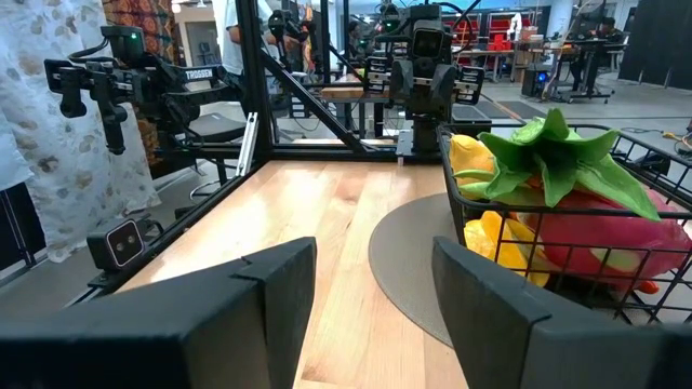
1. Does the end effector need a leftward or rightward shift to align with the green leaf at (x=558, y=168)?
Right.
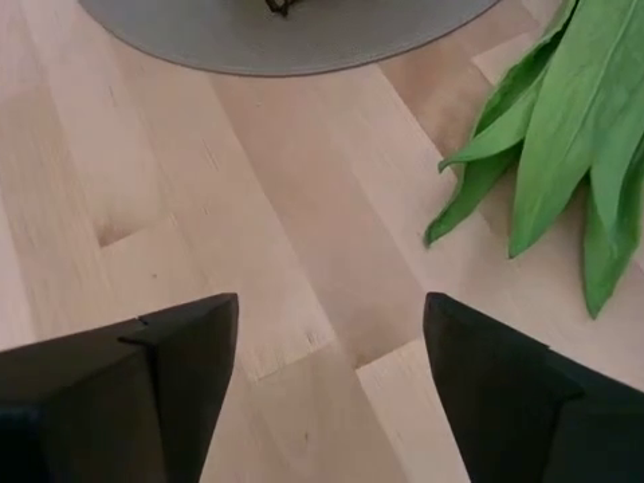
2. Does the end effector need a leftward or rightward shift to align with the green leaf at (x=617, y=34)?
Right.
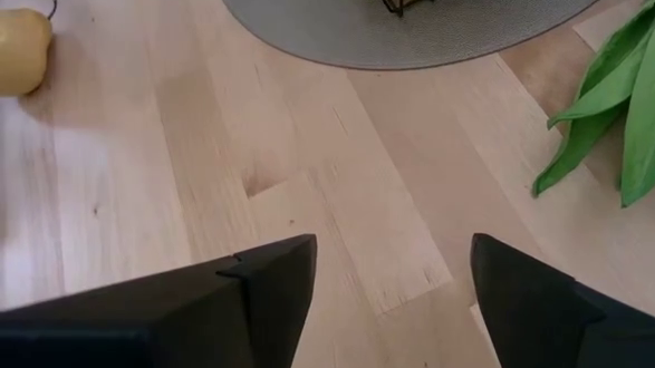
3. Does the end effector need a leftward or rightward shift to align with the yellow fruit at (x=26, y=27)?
Left.
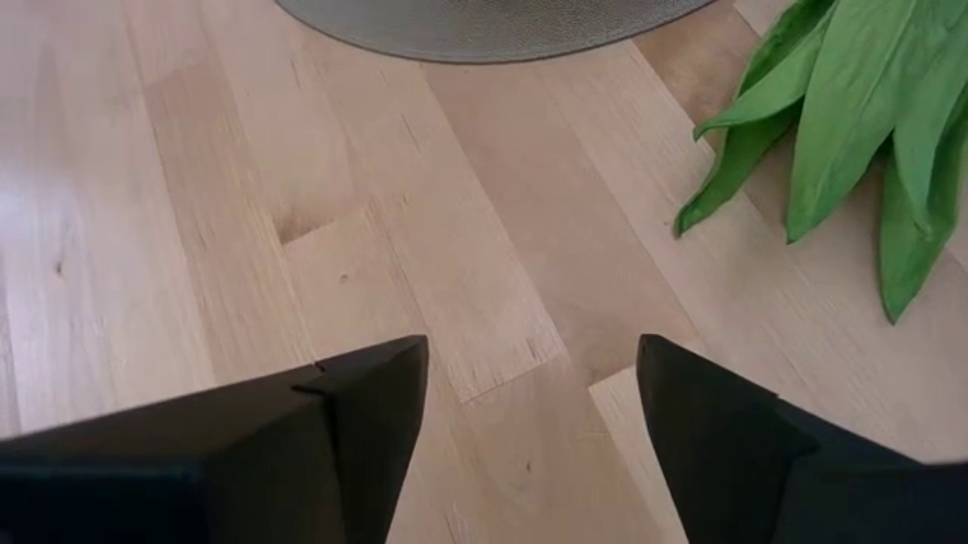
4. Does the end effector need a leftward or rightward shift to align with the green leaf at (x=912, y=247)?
Right.
